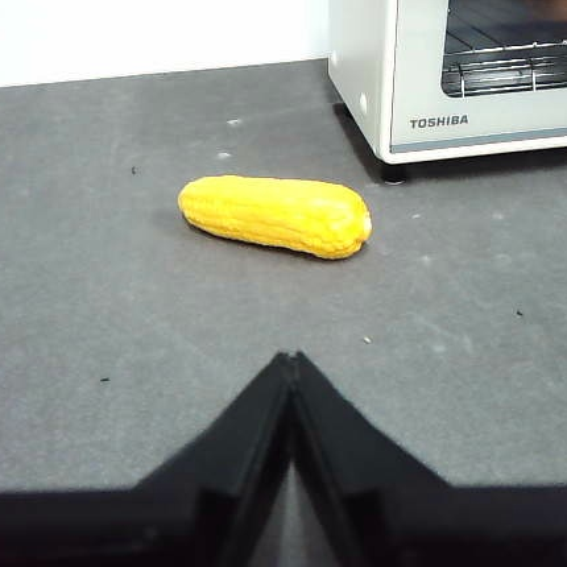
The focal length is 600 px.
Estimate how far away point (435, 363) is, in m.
0.294
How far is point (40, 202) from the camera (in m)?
0.452
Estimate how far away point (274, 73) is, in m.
0.698
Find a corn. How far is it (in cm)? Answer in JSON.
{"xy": [319, 218], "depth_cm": 35.1}
